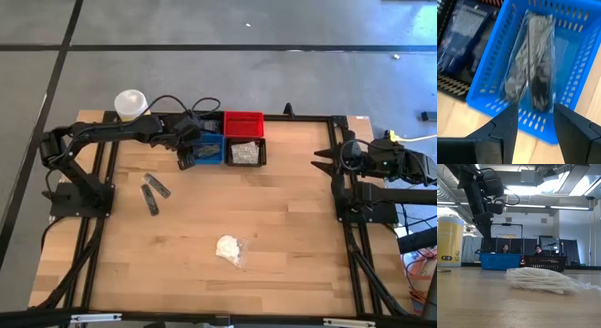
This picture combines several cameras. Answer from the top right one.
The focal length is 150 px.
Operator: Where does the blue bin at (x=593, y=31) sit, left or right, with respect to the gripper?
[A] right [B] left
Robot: A
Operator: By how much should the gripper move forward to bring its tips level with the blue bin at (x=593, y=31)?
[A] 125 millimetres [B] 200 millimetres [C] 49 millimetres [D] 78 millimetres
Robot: D
